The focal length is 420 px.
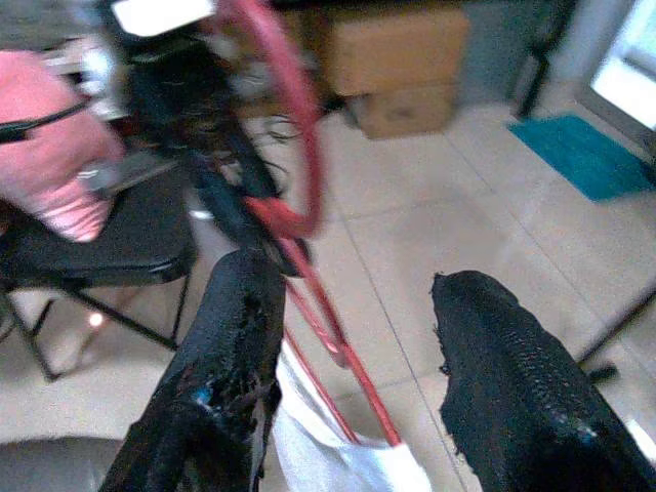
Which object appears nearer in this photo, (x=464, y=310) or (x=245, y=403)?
(x=245, y=403)

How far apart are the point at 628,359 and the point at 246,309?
119.5 cm

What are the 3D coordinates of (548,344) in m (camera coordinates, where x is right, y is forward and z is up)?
(0.036, 0.068, -0.017)

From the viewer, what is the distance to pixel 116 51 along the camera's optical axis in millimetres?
174

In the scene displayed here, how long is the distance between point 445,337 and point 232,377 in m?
0.051

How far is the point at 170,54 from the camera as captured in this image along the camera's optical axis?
0.171 metres

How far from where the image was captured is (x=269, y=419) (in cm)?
7.0

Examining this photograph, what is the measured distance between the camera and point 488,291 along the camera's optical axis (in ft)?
0.279

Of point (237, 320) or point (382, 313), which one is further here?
point (382, 313)

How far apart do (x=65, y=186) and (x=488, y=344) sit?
0.800 meters

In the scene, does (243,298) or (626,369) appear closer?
(243,298)

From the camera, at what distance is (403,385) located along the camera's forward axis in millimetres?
930

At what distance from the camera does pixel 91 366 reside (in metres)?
0.987

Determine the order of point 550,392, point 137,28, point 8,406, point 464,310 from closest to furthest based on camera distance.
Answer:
point 550,392 → point 464,310 → point 137,28 → point 8,406

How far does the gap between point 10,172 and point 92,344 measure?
0.542 metres

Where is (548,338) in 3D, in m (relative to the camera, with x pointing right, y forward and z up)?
(0.037, 0.070, -0.016)

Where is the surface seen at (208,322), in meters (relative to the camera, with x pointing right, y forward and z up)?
(-0.020, 0.069, -0.013)

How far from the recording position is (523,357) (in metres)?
0.066

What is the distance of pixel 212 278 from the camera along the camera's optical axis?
0.083m

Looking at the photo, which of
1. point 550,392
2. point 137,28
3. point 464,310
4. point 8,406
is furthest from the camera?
point 8,406

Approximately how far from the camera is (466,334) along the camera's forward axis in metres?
0.080

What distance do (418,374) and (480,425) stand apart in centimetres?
93.3

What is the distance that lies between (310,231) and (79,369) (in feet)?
3.563
